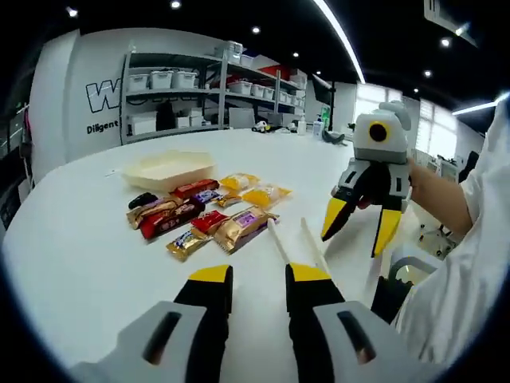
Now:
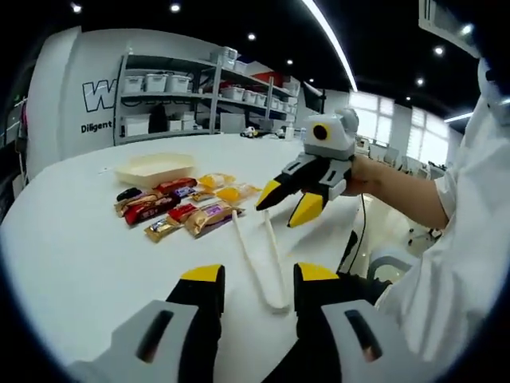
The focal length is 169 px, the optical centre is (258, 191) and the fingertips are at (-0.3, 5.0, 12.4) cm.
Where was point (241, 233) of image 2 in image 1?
[283, 246]
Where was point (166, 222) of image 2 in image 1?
[192, 235]
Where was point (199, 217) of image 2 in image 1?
[232, 229]
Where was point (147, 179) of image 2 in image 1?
[162, 182]
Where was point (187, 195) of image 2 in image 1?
[210, 199]
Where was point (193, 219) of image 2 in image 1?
[224, 230]
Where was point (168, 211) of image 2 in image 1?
[191, 220]
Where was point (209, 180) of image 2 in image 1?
[232, 182]
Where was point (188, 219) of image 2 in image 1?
[218, 231]
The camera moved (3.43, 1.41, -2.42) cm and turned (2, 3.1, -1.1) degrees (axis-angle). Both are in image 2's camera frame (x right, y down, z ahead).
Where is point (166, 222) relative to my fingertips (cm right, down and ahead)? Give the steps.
In image 1: (192, 235)
Lens distortion: noticeable, but triangulation still works here
With the camera's turn undone = (192, 235) rotated by (-2, -3.1, 1.1) degrees = (180, 241)
Parallax in y = 241 − 222 = 19 px
Pixels from centre = 241 − 191 = 50 px
Depth = (focal length × move down − pixels from centre × move ahead) ÷ parallax = (169 × 1.41 − 50 × (-2.42)) ÷ 19 = (238.29 − (-121)) ÷ 19 = 359.29 ÷ 19 = 18.9 cm
Right of the camera ≈ -11.8 cm
Down from the camera ≈ 4.0 cm
Offset = (right, down, depth) − fingertips = (-11.8, 4.0, 18.9) − (-0.3, 5.0, 12.4) = (-11.5, -1.0, 6.5) cm
If I closed now, would that point be between the fingertips? no
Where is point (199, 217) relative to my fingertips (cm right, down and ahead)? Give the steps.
In image 1: (232, 229)
Lens distortion: too large to triangulate
Depth by eye ≈ 20.2 cm
Right of the camera ≈ -7.4 cm
Down from the camera ≈ 3.3 cm
Offset = (right, down, depth) − fingertips = (-7.4, 3.3, 20.2) − (-0.3, 5.0, 12.4) = (-7.1, -1.7, 7.8) cm
If I closed now, would that point be between the fingertips? no
